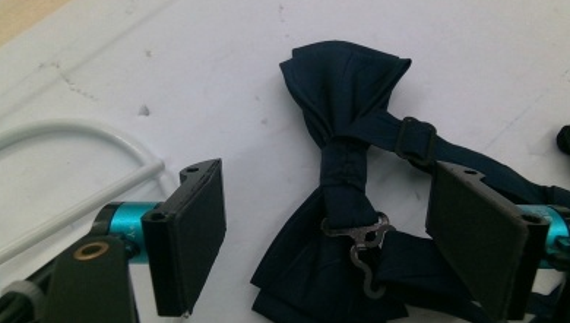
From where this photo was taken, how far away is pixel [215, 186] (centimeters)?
9.4
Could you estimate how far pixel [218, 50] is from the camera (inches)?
6.2
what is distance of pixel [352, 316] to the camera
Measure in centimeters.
10.2
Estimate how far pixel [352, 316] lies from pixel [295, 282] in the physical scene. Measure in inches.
0.9
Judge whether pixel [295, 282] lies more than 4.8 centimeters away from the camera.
yes
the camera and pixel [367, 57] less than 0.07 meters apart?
no
